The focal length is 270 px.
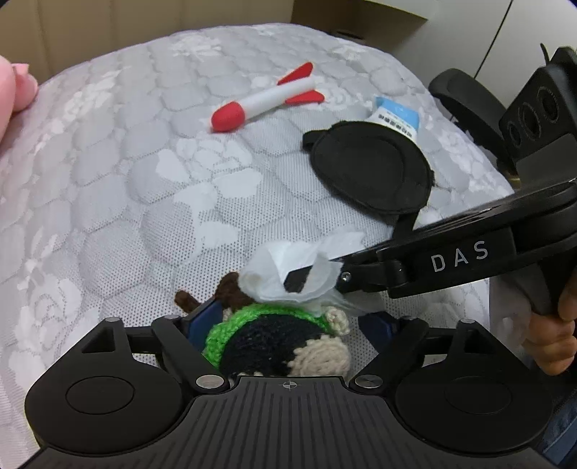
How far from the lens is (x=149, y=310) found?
18.9 cm

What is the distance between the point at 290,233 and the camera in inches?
9.63

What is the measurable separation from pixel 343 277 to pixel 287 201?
0.148 metres

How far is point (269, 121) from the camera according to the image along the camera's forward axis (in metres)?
0.324

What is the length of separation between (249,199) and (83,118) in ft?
1.035

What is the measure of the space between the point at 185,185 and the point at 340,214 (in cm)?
15.7

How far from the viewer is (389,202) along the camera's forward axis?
0.257 m

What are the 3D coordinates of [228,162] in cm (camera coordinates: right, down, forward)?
(-6.5, -8.2, 27.7)

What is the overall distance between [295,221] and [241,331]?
148mm

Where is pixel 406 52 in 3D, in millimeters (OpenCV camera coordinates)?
(675, -1080, 1184)

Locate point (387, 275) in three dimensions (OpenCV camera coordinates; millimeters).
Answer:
(38, 14, 101)

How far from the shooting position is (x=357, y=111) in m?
0.369

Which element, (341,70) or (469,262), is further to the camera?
(341,70)

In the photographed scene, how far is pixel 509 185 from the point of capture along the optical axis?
37.0 cm

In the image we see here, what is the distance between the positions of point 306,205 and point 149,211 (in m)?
0.153

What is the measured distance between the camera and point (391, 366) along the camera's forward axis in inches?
2.64

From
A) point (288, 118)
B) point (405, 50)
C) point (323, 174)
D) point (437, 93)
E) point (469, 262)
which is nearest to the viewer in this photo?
point (469, 262)

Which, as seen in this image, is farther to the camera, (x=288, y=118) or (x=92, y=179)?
(x=288, y=118)

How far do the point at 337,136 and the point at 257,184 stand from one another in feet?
0.356

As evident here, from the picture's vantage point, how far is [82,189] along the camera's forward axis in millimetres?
233

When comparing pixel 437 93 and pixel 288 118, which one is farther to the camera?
pixel 437 93

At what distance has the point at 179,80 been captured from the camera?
362mm

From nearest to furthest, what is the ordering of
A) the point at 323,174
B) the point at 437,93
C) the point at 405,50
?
the point at 323,174, the point at 437,93, the point at 405,50
